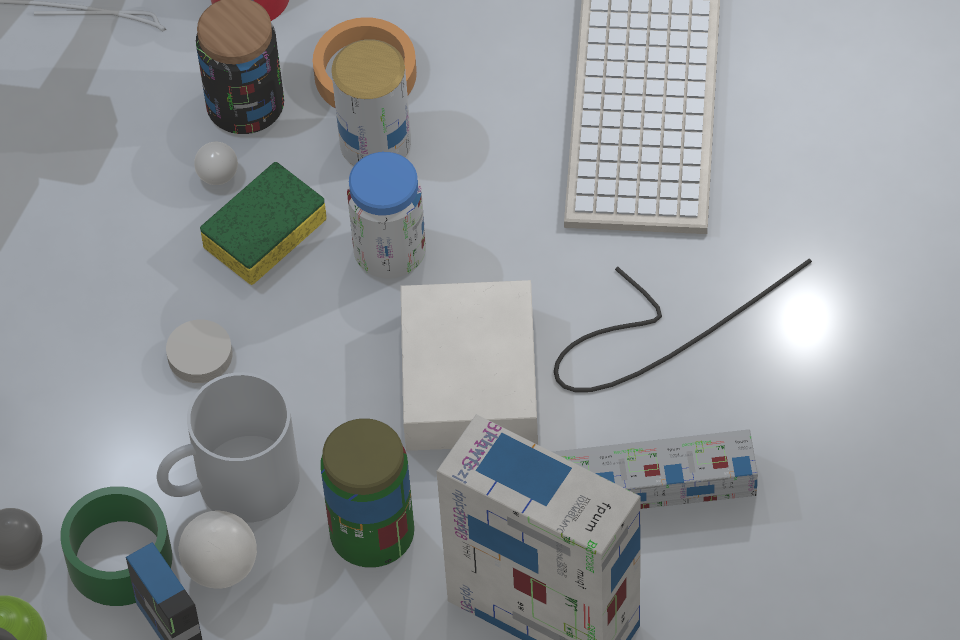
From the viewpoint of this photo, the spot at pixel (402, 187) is 3.37m away.
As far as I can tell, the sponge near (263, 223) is 3.45m from the camera.
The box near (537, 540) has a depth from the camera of 3.09m.
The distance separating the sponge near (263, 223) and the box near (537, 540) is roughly 0.51m.
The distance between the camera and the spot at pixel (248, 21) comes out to 3.46m.
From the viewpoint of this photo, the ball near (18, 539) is 3.27m away.
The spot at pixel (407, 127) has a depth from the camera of 3.50m.
